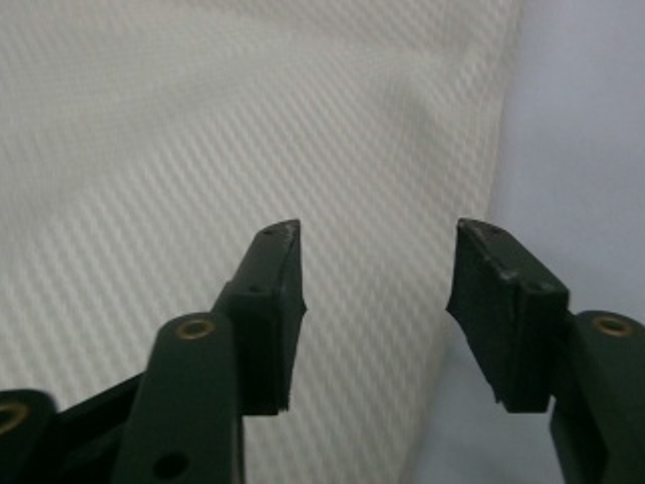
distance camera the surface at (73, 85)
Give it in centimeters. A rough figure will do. Approximately 21 cm.
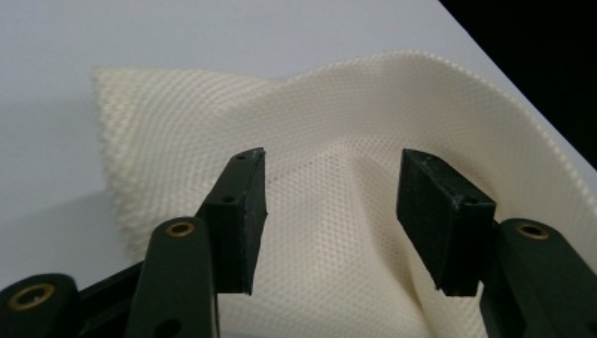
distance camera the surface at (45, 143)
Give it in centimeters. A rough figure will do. Approximately 19 cm.
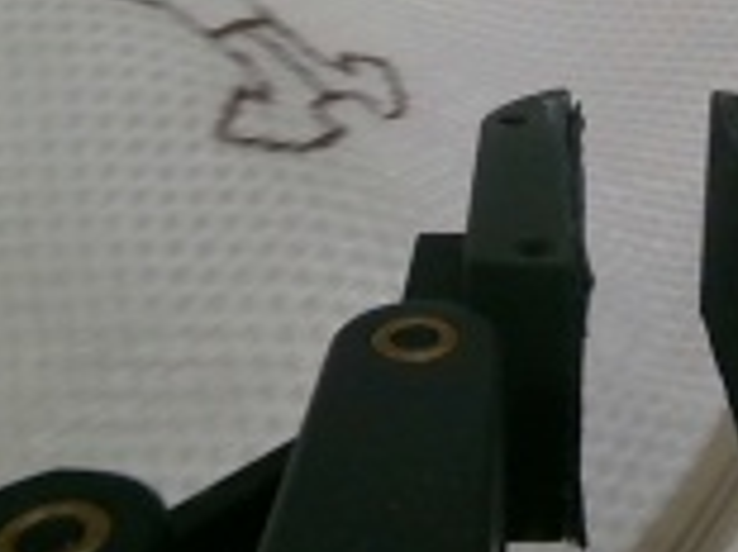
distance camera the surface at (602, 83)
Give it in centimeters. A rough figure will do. Approximately 22 cm.
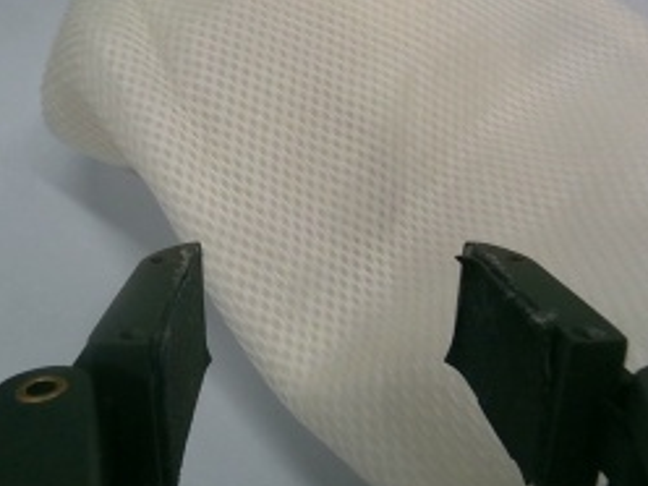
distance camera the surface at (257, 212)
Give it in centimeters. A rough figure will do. Approximately 20 cm.
